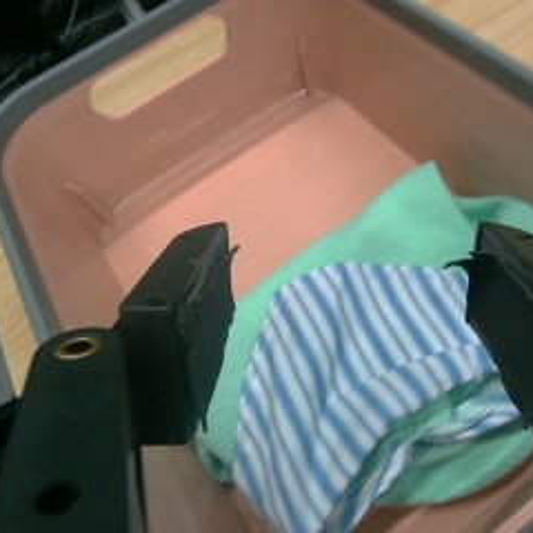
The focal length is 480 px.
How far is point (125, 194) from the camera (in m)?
0.291
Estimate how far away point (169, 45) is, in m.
0.254
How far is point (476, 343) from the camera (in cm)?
18.8
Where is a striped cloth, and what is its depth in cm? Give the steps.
Position in the image: (367, 345)
Opposite edges: (311, 274), (391, 484)
Size in the image = √((391 - 311)² + (484 - 274)²) = 225 px
Real size ≈ 9.2 cm
Depth = focal length × real size / size in the image = 480 × 9.2 / 225 = 19.6 cm
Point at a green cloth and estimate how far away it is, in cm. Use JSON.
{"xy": [414, 227], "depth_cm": 22.6}
